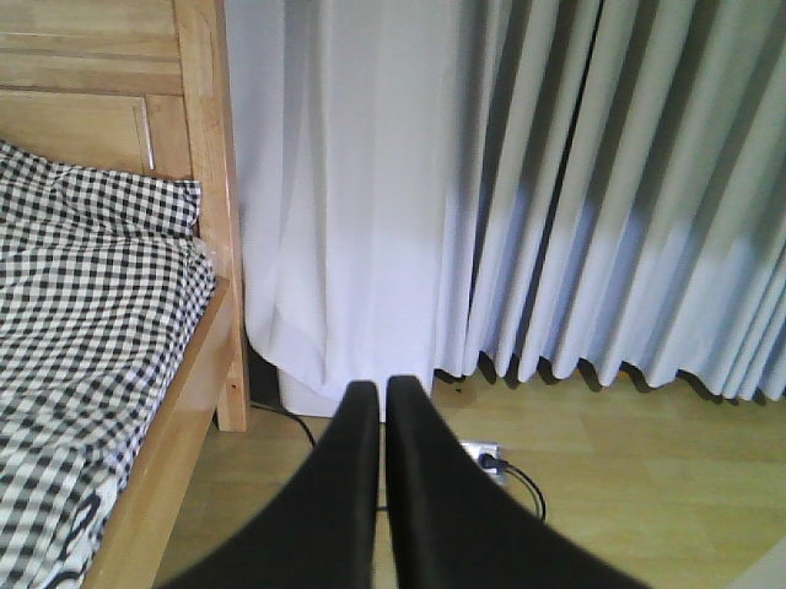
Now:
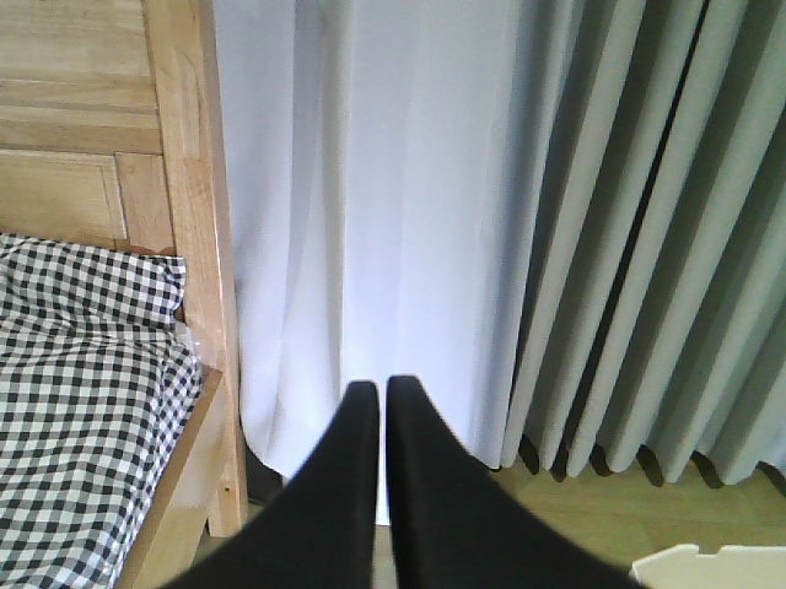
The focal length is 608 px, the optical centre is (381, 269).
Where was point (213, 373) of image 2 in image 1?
[222, 281]
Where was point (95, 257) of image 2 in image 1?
[128, 180]
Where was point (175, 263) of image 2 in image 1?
[192, 186]
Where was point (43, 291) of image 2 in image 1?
[90, 205]
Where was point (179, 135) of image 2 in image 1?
[197, 79]
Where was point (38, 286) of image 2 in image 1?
[86, 201]
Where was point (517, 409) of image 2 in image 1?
[474, 327]
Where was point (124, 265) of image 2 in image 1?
[152, 187]
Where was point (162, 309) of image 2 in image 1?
[183, 223]
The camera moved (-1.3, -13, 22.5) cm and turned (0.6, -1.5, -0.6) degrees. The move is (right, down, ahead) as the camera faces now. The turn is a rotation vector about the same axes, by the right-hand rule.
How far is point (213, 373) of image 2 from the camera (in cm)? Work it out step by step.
Same point in image 1: (222, 281)
Lens distortion: small
Without the rotation = (222, 281) rotated by (-0.6, 1.5, 0.6) degrees = (239, 286)
Disparity in y = 286 - 373 = -87 px
Pixels from centre = 286 - 269 = 17 px
Depth = (focal length × move down - pixels from centre × move ahead) / disparity = (608 × (-13) - 17 × 22.5) / (-87) = (-7904 - 382.5) / (-87) = -8286.5 / (-87) = 95.2 cm
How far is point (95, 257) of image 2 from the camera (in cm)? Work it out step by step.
Same point in image 1: (128, 180)
Lens distortion: small
Without the rotation = (128, 180) rotated by (-0.6, 1.5, 0.6) degrees = (148, 185)
Disparity in y = 185 - 257 = -72 px
Pixels from centre = 185 - 269 = -84 px
Depth = (focal length × move down - pixels from centre × move ahead) / disparity = (608 × (-13) - (-84) × 22.5) / (-72) = (-7904 - (-1890)) / (-72) = -6014 / (-72) = 83.5 cm
